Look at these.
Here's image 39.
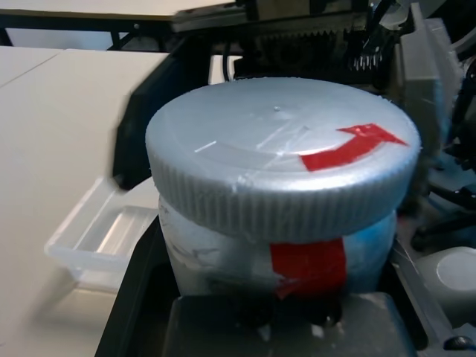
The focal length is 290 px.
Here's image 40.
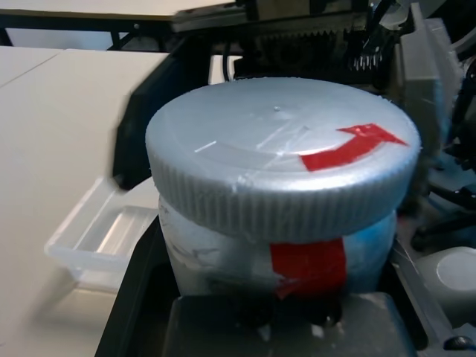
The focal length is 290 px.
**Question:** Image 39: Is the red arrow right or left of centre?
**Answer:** right

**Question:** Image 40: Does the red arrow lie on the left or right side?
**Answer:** right

